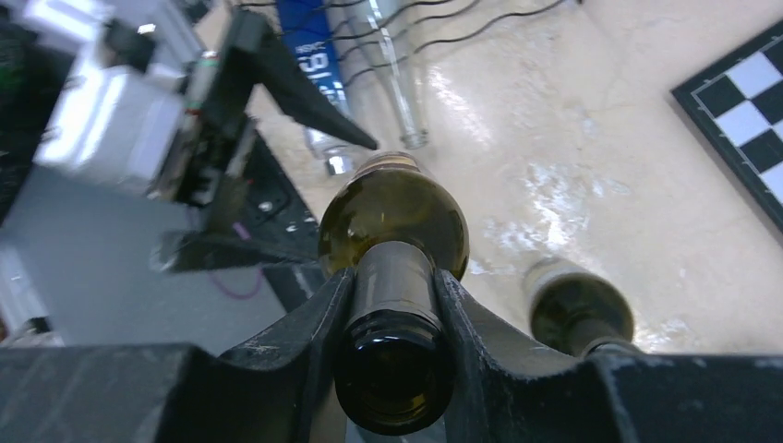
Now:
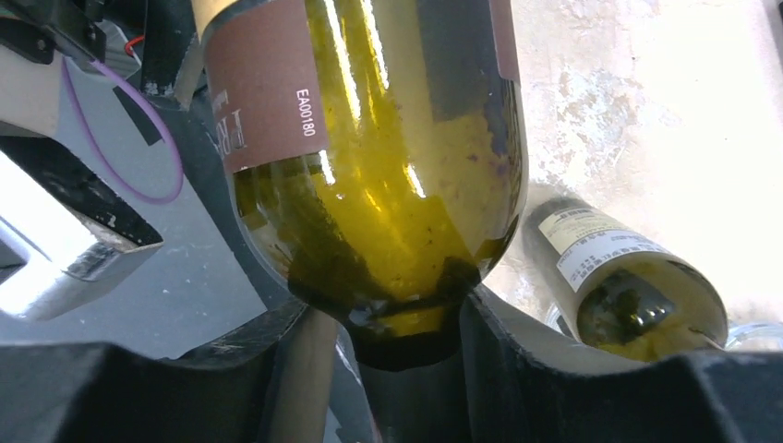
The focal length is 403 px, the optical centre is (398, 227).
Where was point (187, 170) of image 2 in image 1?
[265, 272]
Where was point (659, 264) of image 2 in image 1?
[575, 278]
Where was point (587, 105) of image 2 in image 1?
[552, 186]
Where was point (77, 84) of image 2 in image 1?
[195, 221]
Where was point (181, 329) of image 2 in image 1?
hidden
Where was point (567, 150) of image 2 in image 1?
[544, 222]
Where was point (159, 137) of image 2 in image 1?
hidden
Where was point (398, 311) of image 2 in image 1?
moved
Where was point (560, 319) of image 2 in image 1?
hidden
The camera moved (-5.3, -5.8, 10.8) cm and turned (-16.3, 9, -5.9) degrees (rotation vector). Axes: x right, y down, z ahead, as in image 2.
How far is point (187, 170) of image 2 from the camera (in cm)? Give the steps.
In image 1: (265, 272)
Lens distortion: small
Corrected for the turn = (265, 272) rotated by (16.3, -9, 5.9) degrees = (189, 137)
Disparity in y = 137 - 170 = -33 px
Pixels from centre = 137 - 227 = -90 px
Depth = (focal length * move down - pixels from centre * move ahead) / disparity = (403 * (-5.8) - (-90) * 10.8) / (-33) = (-2337.4 - (-972)) / (-33) = -1365.4 / (-33) = 41.4 cm
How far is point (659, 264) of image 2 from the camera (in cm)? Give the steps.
In image 1: (575, 278)
Lens distortion: small
Corrected for the turn = (575, 278) rotated by (16.3, -9, 5.9) degrees = (503, 177)
Disparity in x = 503 - 659 = -156 px
Pixels from centre = 503 - 398 = 105 px
Depth = (focal length * move right - pixels from centre * move ahead) / disparity = (403 * (-5.3) - 105 * 10.8) / (-156) = (-2135.9 - 1134) / (-156) = -3269.9 / (-156) = 21.0 cm
